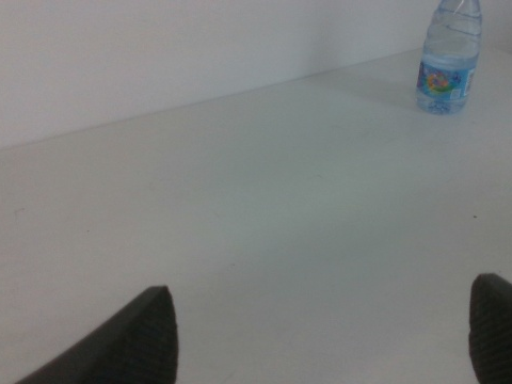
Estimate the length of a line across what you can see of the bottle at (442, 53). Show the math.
True span ~ 6.4 cm
Edges: (423, 50), (477, 60)
Span in pixels = sqrt((477 - 423)**2 + (60 - 50)**2) = 55 px
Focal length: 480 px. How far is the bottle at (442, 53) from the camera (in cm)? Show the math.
Distance from the camera = focal length * true span / span in pixels = 480 * 6.4 / 55 = 55.9 cm
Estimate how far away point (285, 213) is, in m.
0.45
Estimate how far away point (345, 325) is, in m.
0.35
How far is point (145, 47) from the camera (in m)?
0.56
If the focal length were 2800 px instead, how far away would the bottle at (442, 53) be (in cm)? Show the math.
Distance from the camera = focal length * true span / span in pixels = 2800 * 6.4 / 55 = 325.8 cm
